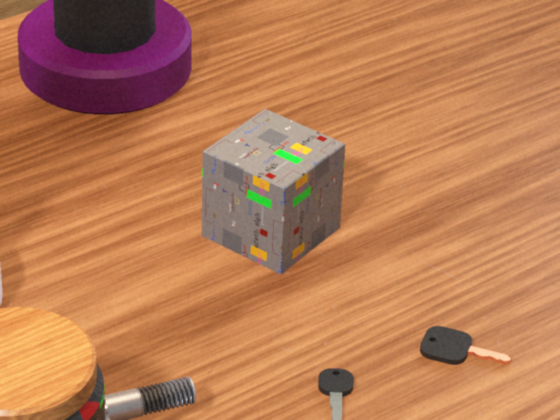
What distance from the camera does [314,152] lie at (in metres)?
1.15

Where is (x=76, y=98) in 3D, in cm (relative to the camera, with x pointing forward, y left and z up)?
(127.9, 13.7, 7.5)

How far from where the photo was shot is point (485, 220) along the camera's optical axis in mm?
1205

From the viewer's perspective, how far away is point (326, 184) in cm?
115.5

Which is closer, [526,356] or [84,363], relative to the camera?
[84,363]

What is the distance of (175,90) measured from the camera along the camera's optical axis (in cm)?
130.5

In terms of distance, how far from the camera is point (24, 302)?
3.684 feet

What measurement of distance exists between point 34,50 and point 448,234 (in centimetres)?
31.3

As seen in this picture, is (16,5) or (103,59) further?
(16,5)

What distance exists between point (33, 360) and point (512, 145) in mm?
461

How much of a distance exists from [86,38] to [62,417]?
43.0 cm

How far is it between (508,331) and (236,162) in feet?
0.62

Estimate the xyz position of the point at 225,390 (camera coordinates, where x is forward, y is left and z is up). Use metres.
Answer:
(1.065, 0.031, -0.101)

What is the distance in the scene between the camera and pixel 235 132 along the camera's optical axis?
116.0 cm

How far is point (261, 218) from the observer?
1.14 meters

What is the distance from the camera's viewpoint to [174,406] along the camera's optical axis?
1.03 meters

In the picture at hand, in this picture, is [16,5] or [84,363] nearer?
[84,363]

